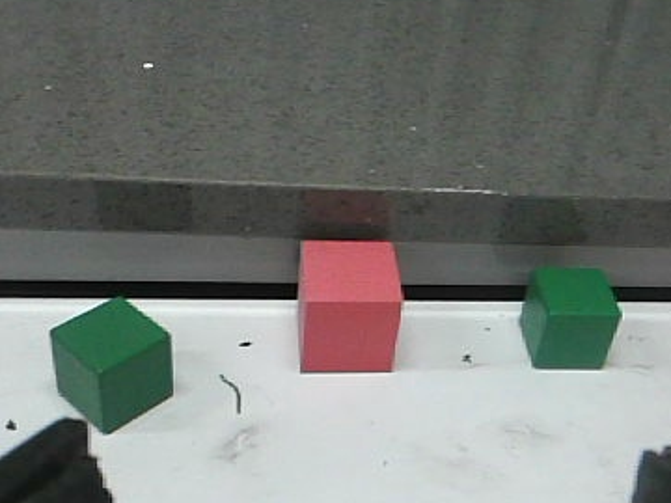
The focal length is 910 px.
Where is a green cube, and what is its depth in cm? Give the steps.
Location: (114, 371)
Opposite edges: (60, 390), (169, 336)
Size in pixels = √((169 - 60)² + (390 - 336)²) = 122 px
Real size ≈ 7.2 cm
Distance = focal length · real size / size in pixels = 910 · 7.2 / 122 = 53.7 cm
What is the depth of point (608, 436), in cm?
56.2
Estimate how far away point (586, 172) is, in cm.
61.8
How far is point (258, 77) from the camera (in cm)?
67.2
